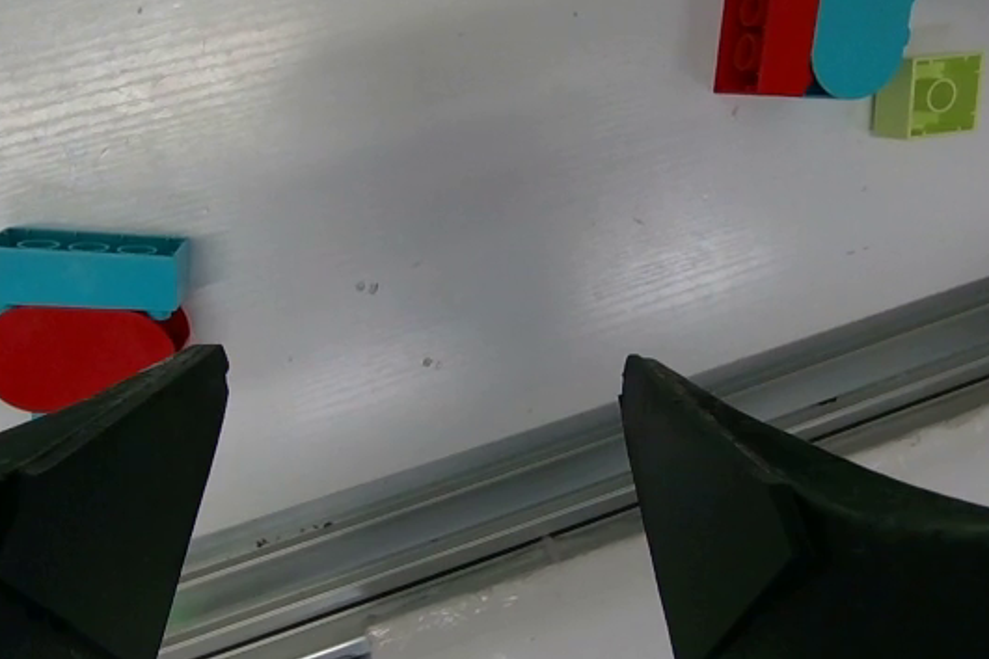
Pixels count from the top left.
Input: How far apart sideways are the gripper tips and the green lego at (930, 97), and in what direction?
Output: 19.6 centimeters to the right.
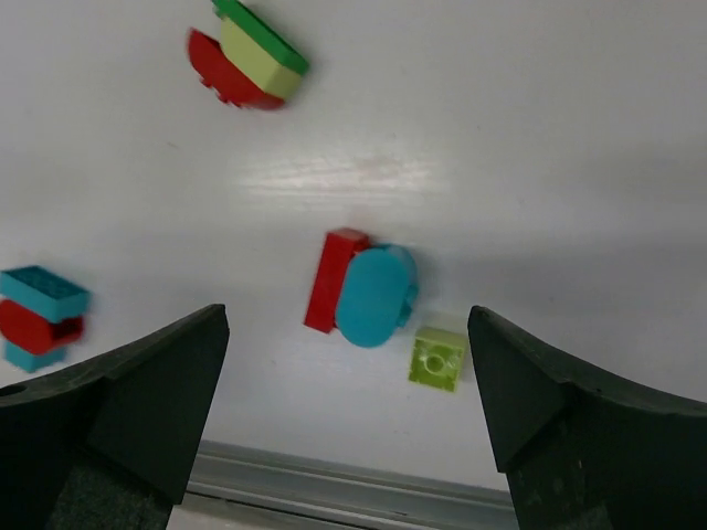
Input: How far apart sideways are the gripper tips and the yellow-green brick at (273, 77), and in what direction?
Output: 4.9 centimeters to the left.
